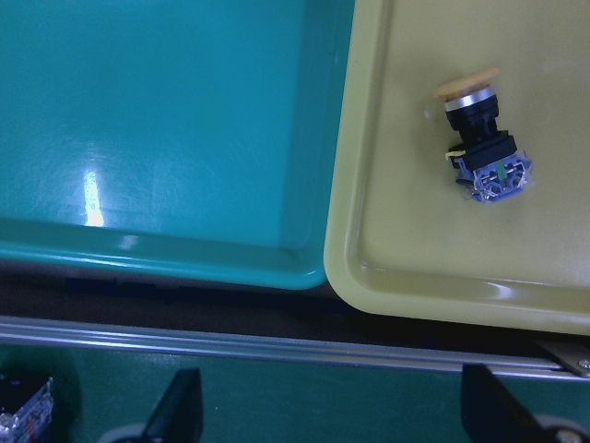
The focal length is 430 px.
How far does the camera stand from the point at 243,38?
0.868 ft

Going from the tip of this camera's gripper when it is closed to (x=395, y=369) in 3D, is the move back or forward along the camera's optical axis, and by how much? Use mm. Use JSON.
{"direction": "forward", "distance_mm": 66}

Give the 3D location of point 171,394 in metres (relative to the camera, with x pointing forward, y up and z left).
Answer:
(0.126, -0.051, 0.037)

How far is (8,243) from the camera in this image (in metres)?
0.255

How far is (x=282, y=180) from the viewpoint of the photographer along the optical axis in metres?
0.277

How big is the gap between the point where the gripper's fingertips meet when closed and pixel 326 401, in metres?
0.078

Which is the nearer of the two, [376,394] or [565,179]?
[376,394]

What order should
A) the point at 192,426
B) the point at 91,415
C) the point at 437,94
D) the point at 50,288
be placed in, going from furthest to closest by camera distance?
the point at 50,288 → the point at 437,94 → the point at 91,415 → the point at 192,426

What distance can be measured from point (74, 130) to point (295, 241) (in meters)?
0.156

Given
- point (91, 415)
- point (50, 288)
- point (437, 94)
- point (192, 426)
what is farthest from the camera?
point (50, 288)

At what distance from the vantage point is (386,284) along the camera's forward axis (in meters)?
0.269

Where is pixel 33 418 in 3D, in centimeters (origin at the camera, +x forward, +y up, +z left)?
(22.1, -10.2, 13.7)

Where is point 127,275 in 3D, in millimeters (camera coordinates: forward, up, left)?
(284, -36, 112)

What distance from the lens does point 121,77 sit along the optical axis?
26.5 cm

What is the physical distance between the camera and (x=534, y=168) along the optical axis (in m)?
0.280

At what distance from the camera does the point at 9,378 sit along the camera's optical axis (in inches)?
8.71

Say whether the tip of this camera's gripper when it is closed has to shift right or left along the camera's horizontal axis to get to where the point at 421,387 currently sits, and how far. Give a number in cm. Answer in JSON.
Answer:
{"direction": "right", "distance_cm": 5.5}

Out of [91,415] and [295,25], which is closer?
[91,415]

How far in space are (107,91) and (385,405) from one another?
0.246 metres

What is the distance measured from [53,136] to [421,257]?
24.9 centimetres

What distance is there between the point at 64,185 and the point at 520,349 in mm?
301

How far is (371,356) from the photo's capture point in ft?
0.767

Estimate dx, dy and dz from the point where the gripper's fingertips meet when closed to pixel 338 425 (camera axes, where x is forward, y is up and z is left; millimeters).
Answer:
(70, -51, -11)

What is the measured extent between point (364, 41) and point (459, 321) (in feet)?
0.576

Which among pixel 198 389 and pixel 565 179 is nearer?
pixel 198 389

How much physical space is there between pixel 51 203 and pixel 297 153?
6.33 inches

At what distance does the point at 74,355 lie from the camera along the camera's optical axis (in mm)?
220
